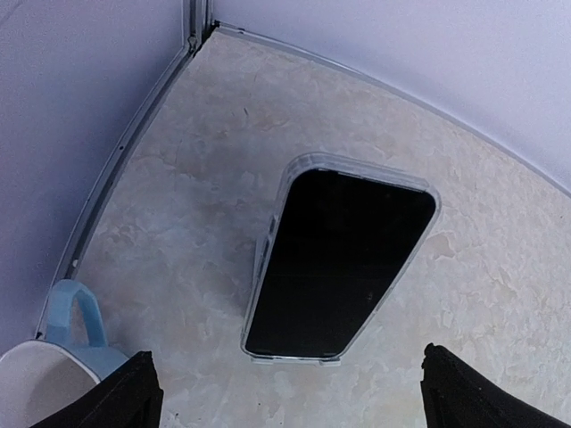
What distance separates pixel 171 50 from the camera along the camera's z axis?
36.3 cm

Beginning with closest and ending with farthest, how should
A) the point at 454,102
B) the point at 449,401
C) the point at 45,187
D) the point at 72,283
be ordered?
the point at 449,401 < the point at 72,283 < the point at 45,187 < the point at 454,102

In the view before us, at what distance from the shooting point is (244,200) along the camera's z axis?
0.286 m

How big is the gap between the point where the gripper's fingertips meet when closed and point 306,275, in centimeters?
6.3

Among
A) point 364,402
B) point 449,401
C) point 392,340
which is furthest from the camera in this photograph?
point 392,340

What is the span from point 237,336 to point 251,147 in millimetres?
178

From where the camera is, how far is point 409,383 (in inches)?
10.02

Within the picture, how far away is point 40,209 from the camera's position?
214mm

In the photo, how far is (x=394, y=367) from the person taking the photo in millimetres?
258

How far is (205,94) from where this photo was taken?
1.052ft

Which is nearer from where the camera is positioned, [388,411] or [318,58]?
[388,411]

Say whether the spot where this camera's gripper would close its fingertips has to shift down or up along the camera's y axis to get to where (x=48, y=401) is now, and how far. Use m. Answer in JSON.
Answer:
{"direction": "down", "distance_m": 0.048}

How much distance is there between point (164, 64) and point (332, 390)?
417 mm

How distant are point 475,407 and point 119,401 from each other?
94 mm

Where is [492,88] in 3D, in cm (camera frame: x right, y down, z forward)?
(28.7, -17.5, 34.9)

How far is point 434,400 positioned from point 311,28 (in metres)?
0.418

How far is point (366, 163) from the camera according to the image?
12.97 inches

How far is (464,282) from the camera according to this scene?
305 millimetres

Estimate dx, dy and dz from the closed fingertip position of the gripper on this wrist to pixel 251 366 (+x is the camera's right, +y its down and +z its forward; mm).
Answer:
(-30, 74, 142)

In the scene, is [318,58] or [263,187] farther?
[318,58]

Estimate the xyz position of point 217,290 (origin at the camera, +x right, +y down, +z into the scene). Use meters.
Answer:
(-0.057, 0.063, 0.253)

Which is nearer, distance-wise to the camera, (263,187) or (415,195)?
(415,195)

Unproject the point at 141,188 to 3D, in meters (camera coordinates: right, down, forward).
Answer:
(-0.134, -0.024, 0.270)

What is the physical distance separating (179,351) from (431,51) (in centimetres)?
43.5

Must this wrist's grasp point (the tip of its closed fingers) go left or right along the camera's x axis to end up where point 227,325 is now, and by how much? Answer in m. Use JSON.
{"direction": "left", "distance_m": 0.050}

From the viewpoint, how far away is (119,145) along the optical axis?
1.057 feet

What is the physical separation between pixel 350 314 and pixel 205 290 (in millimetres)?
129
